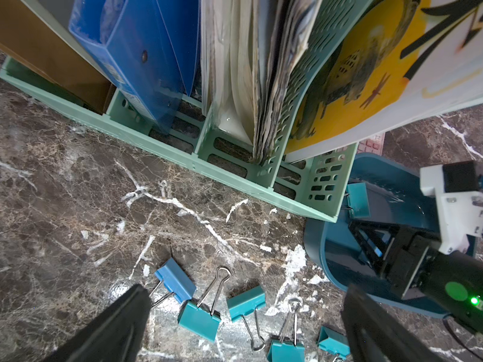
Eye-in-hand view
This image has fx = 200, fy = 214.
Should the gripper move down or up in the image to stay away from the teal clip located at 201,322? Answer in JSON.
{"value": "up"}
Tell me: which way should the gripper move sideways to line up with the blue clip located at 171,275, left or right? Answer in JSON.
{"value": "left"}
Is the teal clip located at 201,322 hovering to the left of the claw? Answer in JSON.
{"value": true}
